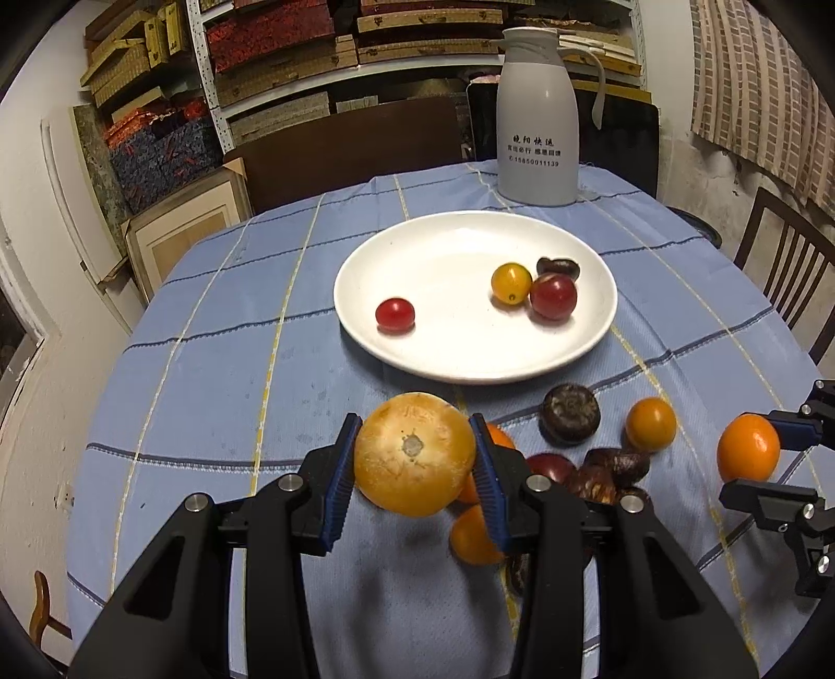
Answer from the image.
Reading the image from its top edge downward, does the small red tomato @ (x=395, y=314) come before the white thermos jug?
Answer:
no
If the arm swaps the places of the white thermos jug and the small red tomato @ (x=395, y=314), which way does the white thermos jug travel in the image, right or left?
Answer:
left
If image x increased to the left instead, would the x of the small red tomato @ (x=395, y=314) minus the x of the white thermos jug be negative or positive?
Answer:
positive
